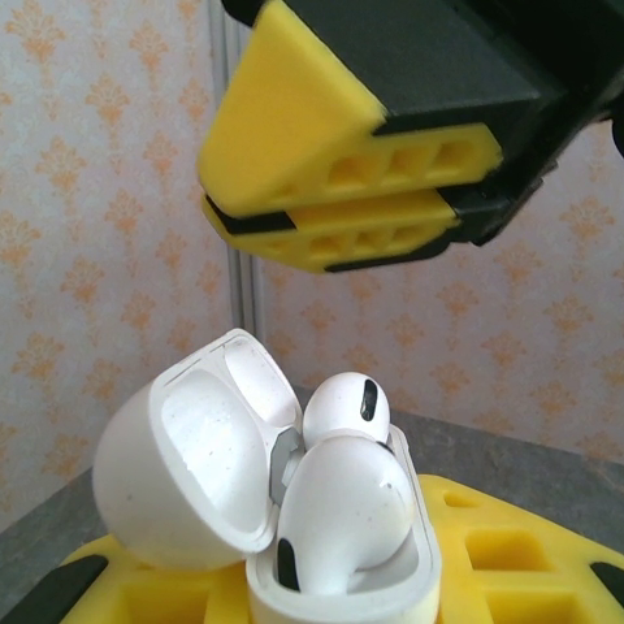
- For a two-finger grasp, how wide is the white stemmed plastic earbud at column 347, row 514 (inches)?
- Approx. 0.6 in
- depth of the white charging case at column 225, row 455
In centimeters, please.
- Approx. 6.0 cm
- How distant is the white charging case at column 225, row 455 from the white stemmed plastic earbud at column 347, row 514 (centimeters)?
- Approx. 1.6 cm
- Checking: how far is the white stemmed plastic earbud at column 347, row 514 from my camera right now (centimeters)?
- Approx. 5.6 cm
